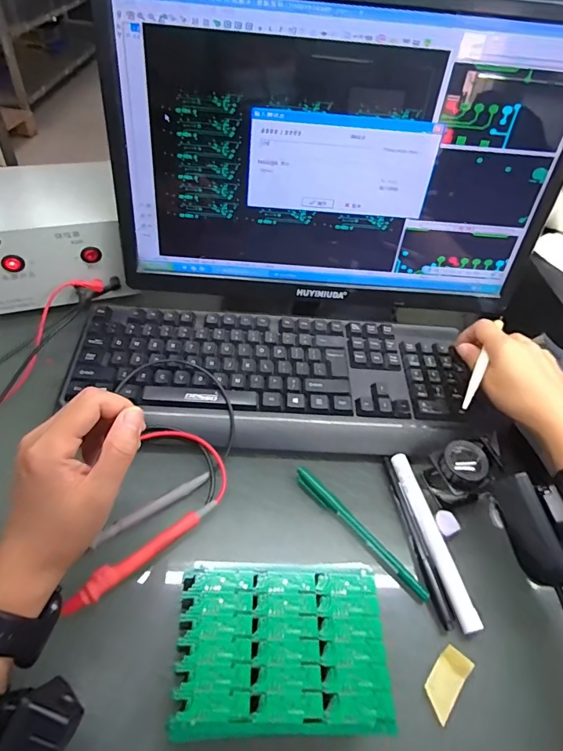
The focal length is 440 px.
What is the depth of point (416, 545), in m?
0.372
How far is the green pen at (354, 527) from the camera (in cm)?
37.6
